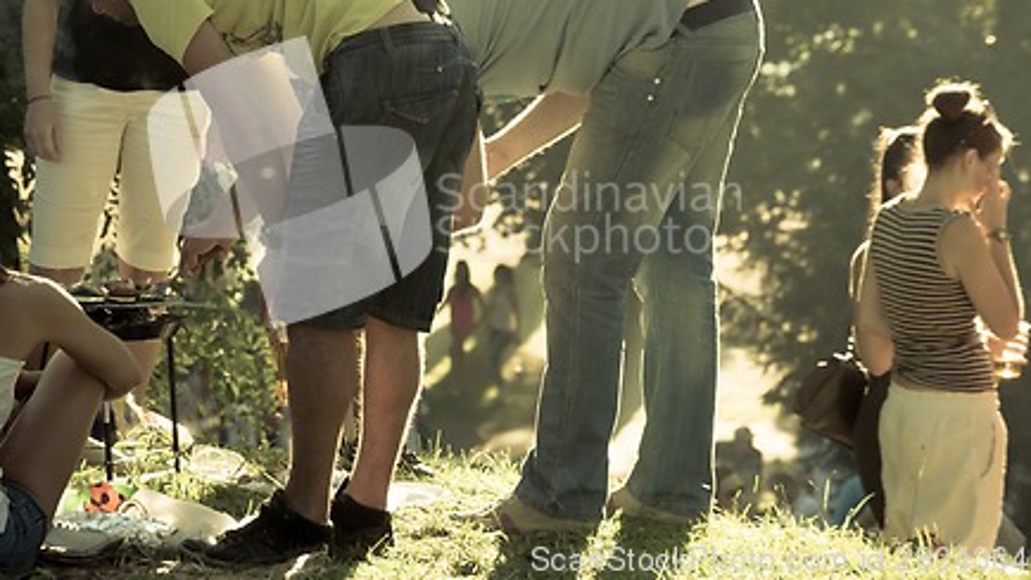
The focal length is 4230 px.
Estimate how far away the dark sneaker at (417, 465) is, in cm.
1209.8
